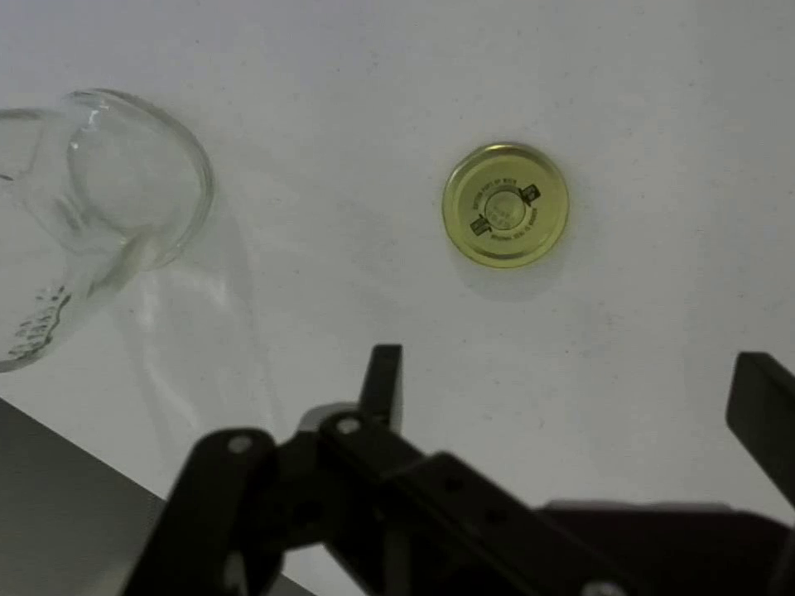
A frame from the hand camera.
By my estimate, the gold lid near (504,191) is 30.8 cm from the camera.
The gold lid near (504,191) is roughly 6.4 cm across.
